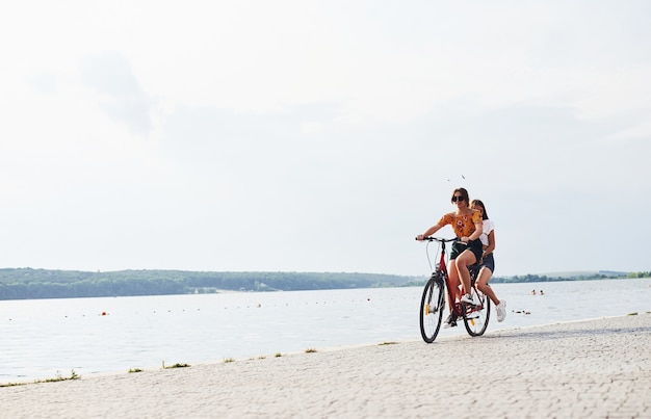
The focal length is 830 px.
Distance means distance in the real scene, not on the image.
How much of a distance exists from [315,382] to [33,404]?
291cm

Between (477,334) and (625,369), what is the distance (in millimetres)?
5288

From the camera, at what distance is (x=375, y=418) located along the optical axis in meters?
6.62

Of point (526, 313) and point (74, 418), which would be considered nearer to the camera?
point (74, 418)

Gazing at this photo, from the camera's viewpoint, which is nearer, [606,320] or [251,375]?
[251,375]

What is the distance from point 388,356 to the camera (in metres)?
11.3

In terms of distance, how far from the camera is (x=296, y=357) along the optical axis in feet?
39.0

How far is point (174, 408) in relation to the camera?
303 inches

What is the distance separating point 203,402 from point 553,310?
127ft

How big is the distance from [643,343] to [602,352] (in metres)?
1.52

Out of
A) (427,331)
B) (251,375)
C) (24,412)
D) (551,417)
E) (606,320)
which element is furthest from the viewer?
(606,320)

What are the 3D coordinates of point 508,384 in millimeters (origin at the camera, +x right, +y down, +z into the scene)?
(1793, 1716, 8109)

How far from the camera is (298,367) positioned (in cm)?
1051

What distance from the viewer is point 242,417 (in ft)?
22.9

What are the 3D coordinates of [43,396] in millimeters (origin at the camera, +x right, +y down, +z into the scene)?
(-3025, 2005, 8844)

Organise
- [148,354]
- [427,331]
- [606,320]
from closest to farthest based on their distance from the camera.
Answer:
[427,331] → [606,320] → [148,354]

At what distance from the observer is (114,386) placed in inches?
372

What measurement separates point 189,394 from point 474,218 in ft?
20.8

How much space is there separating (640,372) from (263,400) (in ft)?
13.0

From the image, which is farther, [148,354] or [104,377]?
[148,354]

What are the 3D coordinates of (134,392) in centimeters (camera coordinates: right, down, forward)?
(-205, 197, 888)

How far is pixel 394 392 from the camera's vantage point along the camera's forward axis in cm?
793

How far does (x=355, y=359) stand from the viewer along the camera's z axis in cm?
1112
